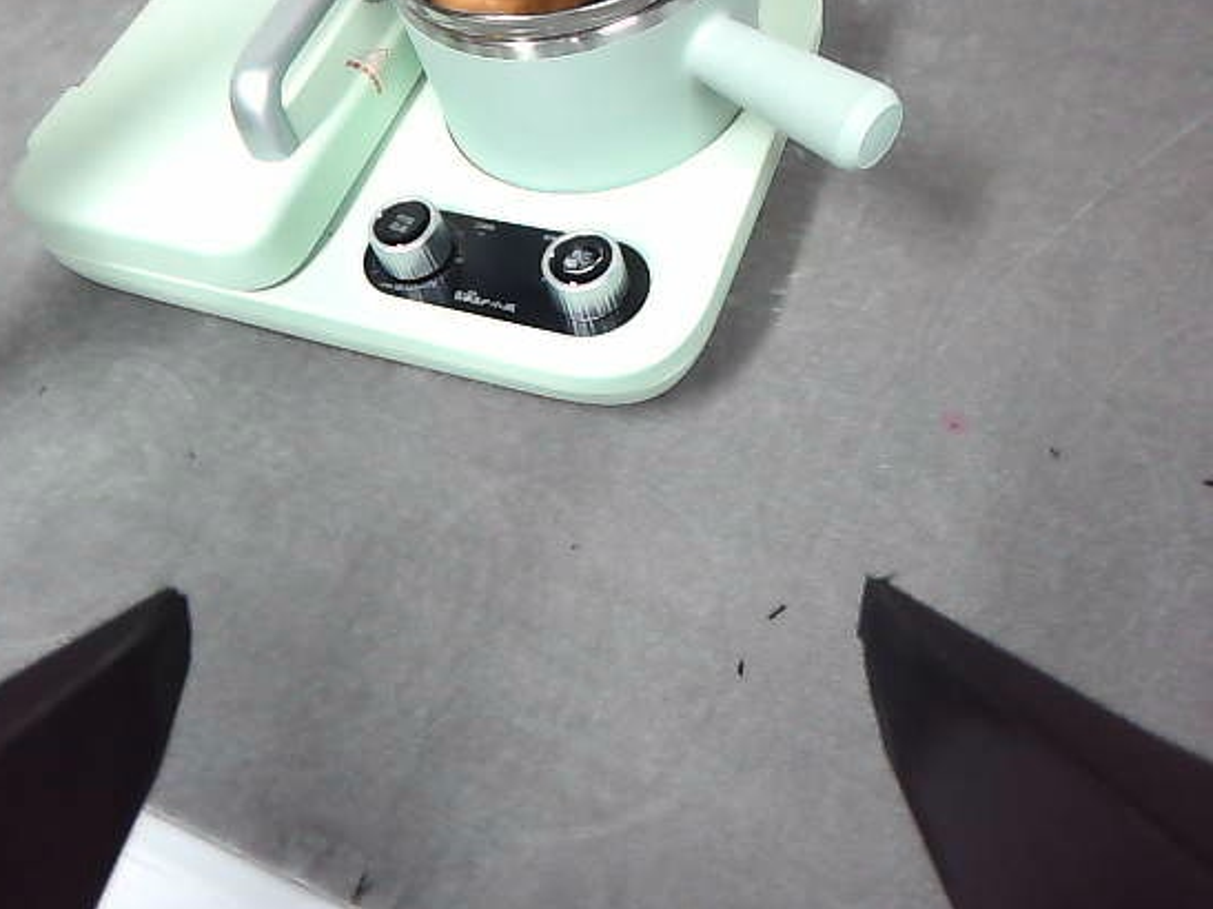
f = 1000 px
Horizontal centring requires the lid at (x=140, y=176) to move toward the right.
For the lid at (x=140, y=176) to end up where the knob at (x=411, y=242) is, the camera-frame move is 5.2 in right, 1.4 in down and 1.7 in back.
